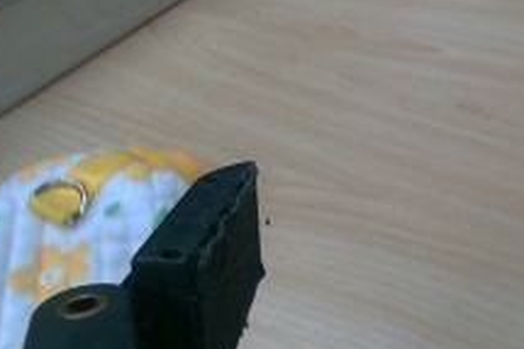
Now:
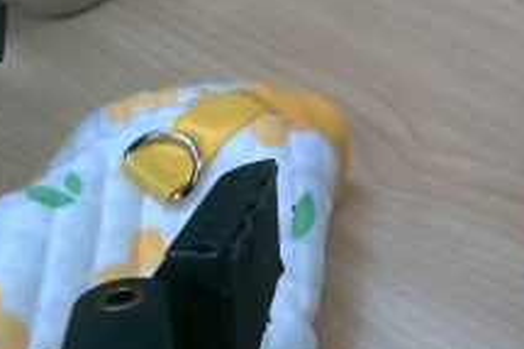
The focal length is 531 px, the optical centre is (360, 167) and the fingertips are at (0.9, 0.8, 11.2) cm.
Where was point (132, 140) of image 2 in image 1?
[37, 187]
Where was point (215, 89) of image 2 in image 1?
[100, 151]
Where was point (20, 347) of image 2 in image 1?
out of view
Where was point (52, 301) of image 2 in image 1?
out of view
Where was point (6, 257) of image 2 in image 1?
out of view
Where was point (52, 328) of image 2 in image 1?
out of view
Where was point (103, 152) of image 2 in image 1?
[14, 198]
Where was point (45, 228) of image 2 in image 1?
out of view
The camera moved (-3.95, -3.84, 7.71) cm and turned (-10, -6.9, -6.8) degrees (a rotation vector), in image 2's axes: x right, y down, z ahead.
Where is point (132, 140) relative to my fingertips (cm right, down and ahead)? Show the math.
Match in image 1: (37, 187)
Lens distortion: small
Without the rotation = (37, 187) rotated by (10, 6.9, 6.8) degrees = (120, 63)
Parallax in y = 63 - 140 = -77 px
Pixels from centre = 63 - 167 = -104 px
Depth = (focal length · move down - pixels from centre · move ahead) / parallax = (531 · (-3.84) - (-104) · 7.71) / (-77) = (-2039.04 - (-801.84)) / (-77) = -1237.2 / (-77) = 16.1 cm
Right of the camera = (x - centre x) · depth / focal length = (132 - 360) · 16.1 / 531 = -6.9 cm
Down from the camera = (y - centre y) · depth / focal length = (140 - 167) · 16.1 / 531 = -0.8 cm
Offset = (right, down, depth) - fingertips = (-6.9, -0.8, 16.1) - (0.9, 0.8, 11.2) = (-7.8, -1.6, 4.9) cm
Between the fingers? no
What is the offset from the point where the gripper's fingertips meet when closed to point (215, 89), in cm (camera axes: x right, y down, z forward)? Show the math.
Match in image 1: (100, 151)
Lens distortion: small
Without the rotation = (100, 151) rotated by (10, 6.9, 6.8) degrees = (179, 34)
Parallax in y = 34 - 89 = -55 px
Pixels from centre = 34 - 167 = -133 px
Depth = (focal length · move down - pixels from centre · move ahead) / parallax = (531 · (-3.84) - (-133) · 7.71) / (-55) = (-2039.04 - (-1025.43)) / (-55) = -1013.61 / (-55) = 18.4 cm
Right of the camera = (x - centre x) · depth / focal length = (215 - 360) · 18.4 / 531 = -5.0 cm
Down from the camera = (y - centre y) · depth / focal length = (89 - 167) · 18.4 / 531 = -2.7 cm
Offset = (right, down, depth) - fingertips = (-5.0, -2.7, 18.4) - (0.9, 0.8, 11.2) = (-5.9, -3.5, 7.2) cm
Between the fingers? no
